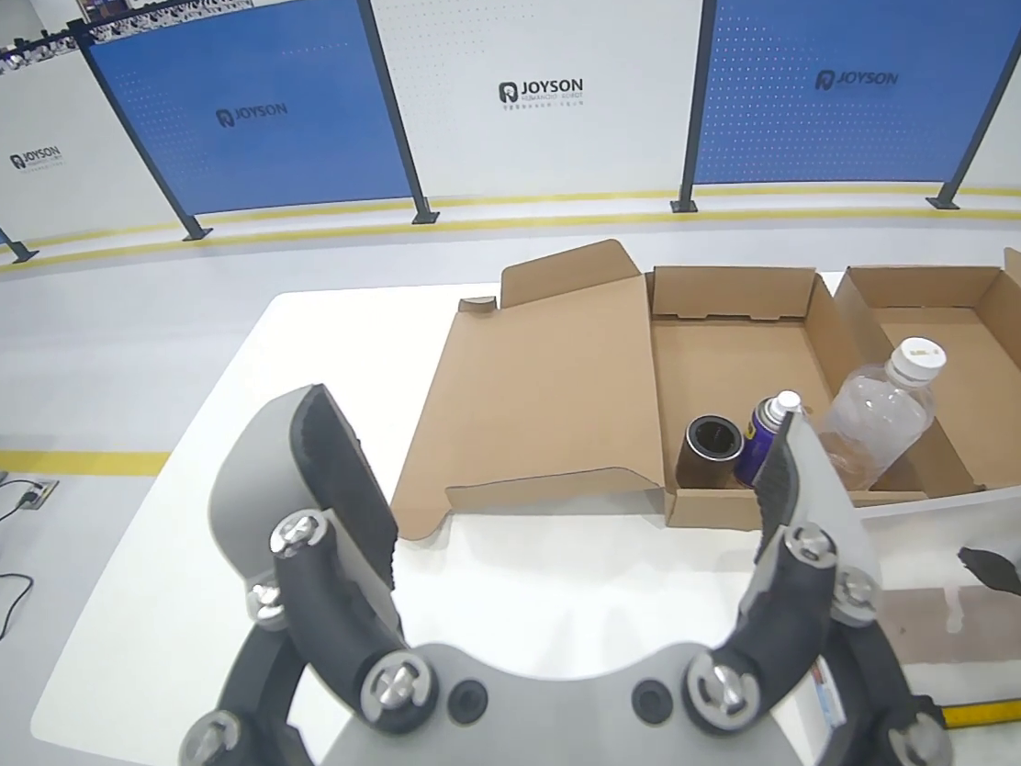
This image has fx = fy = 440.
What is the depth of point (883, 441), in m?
0.331
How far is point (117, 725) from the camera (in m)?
0.322
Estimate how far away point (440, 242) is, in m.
2.341
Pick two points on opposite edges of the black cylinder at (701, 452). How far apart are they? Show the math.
Actual span ≈ 4.5 cm
Endpoints: (682, 447), (734, 462)
Span in pixels = √((734 - 682)² + (462 - 447)²) = 54 px
